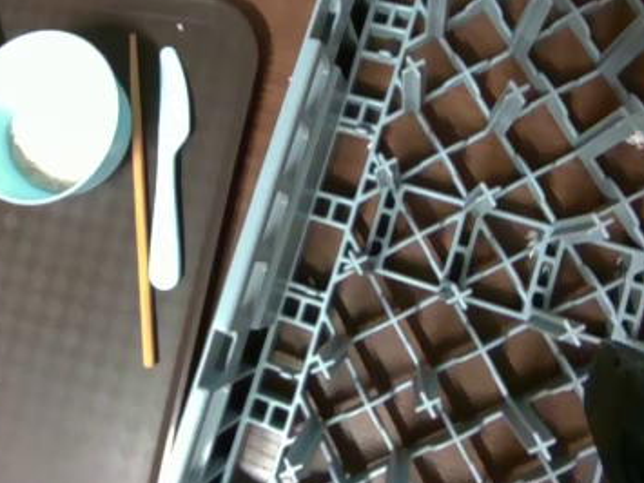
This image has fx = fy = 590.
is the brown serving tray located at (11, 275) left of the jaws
yep
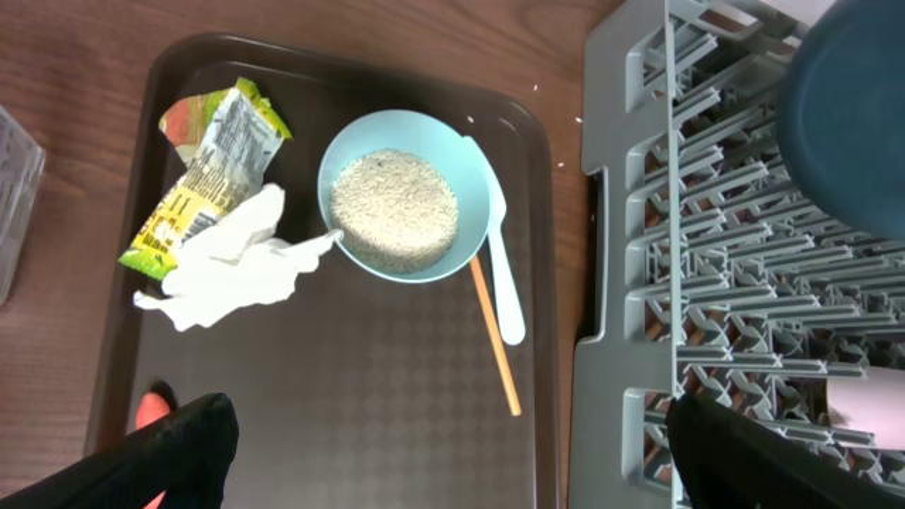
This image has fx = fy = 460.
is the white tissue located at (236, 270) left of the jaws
yep
